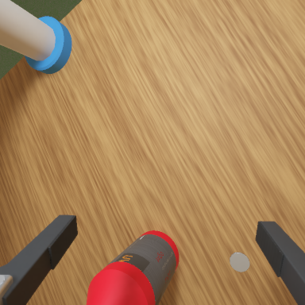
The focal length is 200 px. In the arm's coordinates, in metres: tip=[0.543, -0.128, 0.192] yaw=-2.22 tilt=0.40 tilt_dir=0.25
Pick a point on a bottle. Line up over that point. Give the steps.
Bottle: pixel (137, 272)
Spot straight below the gripper: (206, 184)
Offset right in the picture ≈ -0.053 m
Offset up in the picture ≈ -0.078 m
Picture right, in the arm's axes = (cos(yaw), sin(yaw)) = (cos(-2.22), sin(-2.22)) = (-0.605, -0.797)
Picture up, in the arm's axes = (-sin(yaw), cos(yaw)) = (0.797, -0.605)
Move = offset right × picture right + offset up × picture up = -0.053 × (-0.605, -0.797) + (-0.078) × (0.797, -0.605) = (-0.030, 0.089) m
Target = tip + move = (0.543, -0.128) + (-0.030, 0.089) = (0.513, -0.039) m
Distance to move = √((-0.030)² + 0.089²) = 0.094 m
Lined up before moving (within 0.02 m)? 0.094 ≥ 0.02, so no
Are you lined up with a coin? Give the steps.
Coin: pixel (239, 261)
Spot straight below the gripper: (206, 184)
Offset right in the picture ≈ 0.045 m
Offset up in the picture ≈ -0.095 m
Picture right, in the arm's axes = (cos(yaw), sin(yaw)) = (cos(-2.22), sin(-2.22)) = (-0.605, -0.797)
Picture up, in the arm's axes = (-sin(yaw), cos(yaw)) = (0.797, -0.605)
Move = offset right × picture right + offset up × picture up = 0.045 × (-0.605, -0.797) + (-0.095) × (0.797, -0.605) = (-0.103, 0.022) m
Target = tip + move = (0.543, -0.128) + (-0.103, 0.022) = (0.440, -0.106) m
Distance to move = √((-0.103)² + 0.022²) = 0.105 m
Lined up (within 0.02 m)? 0.105 ≥ 0.02, so no
